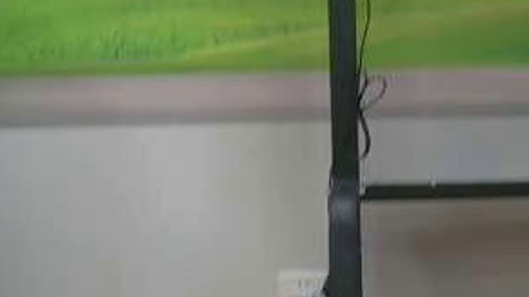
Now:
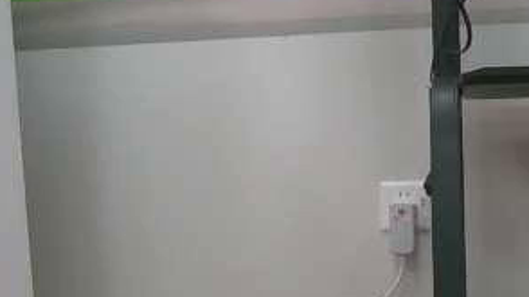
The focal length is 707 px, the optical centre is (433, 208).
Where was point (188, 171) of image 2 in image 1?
[75, 261]
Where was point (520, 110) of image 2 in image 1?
[417, 204]
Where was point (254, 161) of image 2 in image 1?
[147, 250]
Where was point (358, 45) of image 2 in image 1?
[257, 137]
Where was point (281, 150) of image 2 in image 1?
[176, 240]
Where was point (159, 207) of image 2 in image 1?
out of view
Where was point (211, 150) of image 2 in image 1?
[101, 239]
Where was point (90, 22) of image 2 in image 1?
out of view
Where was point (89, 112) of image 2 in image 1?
out of view
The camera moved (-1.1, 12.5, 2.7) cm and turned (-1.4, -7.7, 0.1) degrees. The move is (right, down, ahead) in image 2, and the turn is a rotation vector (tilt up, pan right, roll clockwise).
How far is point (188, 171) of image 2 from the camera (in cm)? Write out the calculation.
Match in image 1: (75, 261)
Lens distortion: small
Without the rotation = (75, 261) rotated by (1.4, 7.7, -0.1) degrees = (188, 242)
Parallax in y = 242 - 171 = 71 px
Pixels from centre = 242 - 208 = 34 px
Depth = (focal length * move down - pixels from centre * move ahead) / parallax = (707 * 12.5 - 34 * 2.7) / 71 = (8837.5 - 91.8) / 71 = 8745.7 / 71 = 123.2 cm
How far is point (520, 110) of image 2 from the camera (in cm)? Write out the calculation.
Match in image 1: (417, 204)
Lens distortion: small
Without the rotation = (417, 204) rotated by (1.4, 7.7, -0.1) degrees = (512, 187)
Parallax in y = 187 - 110 = 77 px
Pixels from centre = 187 - 208 = -21 px
Depth = (focal length * move down - pixels from centre * move ahead) / parallax = (707 * 12.5 - (-21) * 2.7) / 77 = (8837.5 - (-56.7)) / 77 = 8894.2 / 77 = 115.5 cm
